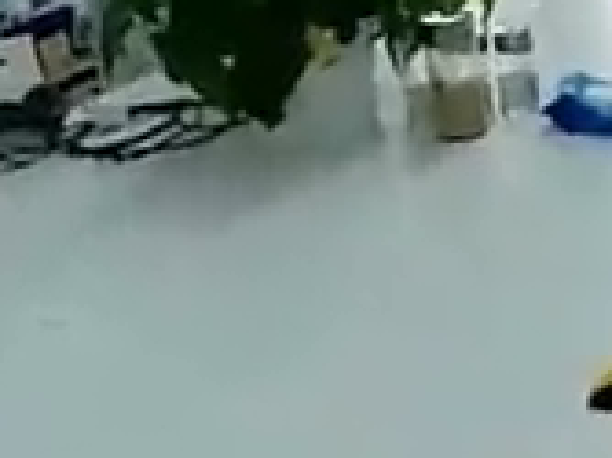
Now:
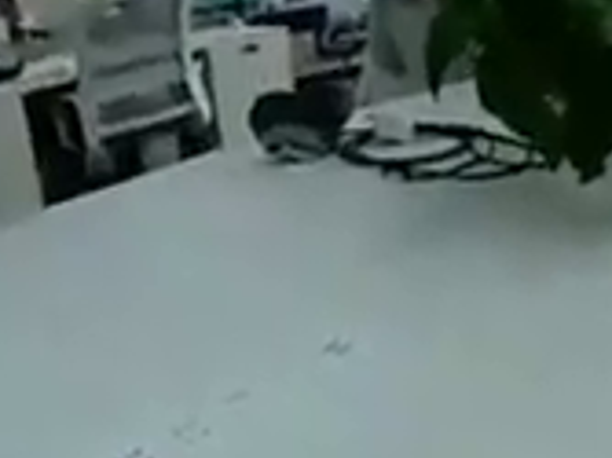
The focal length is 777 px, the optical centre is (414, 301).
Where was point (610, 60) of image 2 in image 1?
[269, 12]
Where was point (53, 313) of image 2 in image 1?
out of view
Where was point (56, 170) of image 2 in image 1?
out of view
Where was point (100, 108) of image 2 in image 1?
out of view
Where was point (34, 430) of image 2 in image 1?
out of view
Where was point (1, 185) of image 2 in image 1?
out of view
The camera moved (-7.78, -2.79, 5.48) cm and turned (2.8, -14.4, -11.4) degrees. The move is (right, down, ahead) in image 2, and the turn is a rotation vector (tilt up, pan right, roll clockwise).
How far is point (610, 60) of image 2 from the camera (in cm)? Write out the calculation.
Same point in image 1: (269, 12)
Lens distortion: too large to triangulate
Depth ≈ 61.8 cm
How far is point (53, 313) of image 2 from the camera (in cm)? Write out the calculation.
Same point in image 1: out of view, so can't triangulate
Depth ≈ 63.3 cm
